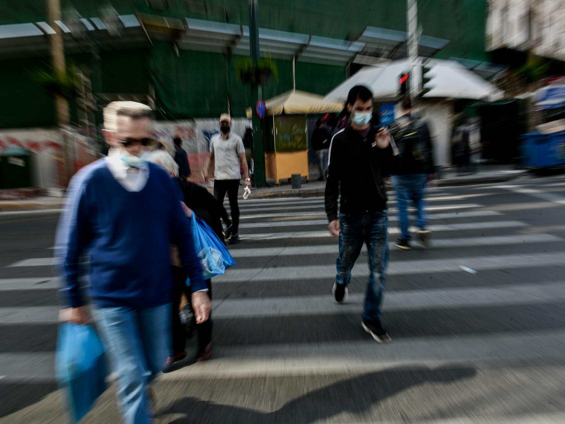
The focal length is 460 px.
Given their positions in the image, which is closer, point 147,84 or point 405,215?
point 405,215

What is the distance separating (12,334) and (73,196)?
2.89m

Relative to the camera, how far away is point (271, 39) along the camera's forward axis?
829 inches

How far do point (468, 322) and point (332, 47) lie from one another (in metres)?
21.0

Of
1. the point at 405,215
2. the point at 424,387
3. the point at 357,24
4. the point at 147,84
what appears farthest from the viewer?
the point at 357,24

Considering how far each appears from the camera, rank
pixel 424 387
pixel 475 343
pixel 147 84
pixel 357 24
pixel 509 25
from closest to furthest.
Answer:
pixel 424 387
pixel 475 343
pixel 147 84
pixel 357 24
pixel 509 25

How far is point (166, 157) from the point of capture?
325cm

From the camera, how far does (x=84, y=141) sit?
1675 cm

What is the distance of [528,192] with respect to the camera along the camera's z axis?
11.4m

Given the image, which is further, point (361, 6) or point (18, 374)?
point (361, 6)

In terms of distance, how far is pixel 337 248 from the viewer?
6.67 meters

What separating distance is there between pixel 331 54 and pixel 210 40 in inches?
255

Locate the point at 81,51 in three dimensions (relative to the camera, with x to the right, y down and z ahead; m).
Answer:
(-8.11, -6.49, 18.47)

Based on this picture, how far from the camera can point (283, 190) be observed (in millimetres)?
14299

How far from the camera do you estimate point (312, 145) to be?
16.5 metres

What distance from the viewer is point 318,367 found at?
10.5ft

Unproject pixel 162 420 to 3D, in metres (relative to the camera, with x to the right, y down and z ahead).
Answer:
(-0.69, 1.20, 2.65)

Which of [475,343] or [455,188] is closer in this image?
[475,343]

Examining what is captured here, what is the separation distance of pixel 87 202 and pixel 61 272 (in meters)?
0.34

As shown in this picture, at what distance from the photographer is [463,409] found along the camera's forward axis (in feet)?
8.65

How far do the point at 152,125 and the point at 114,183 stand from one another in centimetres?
35

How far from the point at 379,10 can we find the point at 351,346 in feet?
79.0

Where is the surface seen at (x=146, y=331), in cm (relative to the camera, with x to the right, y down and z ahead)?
(-63, 55, 212)
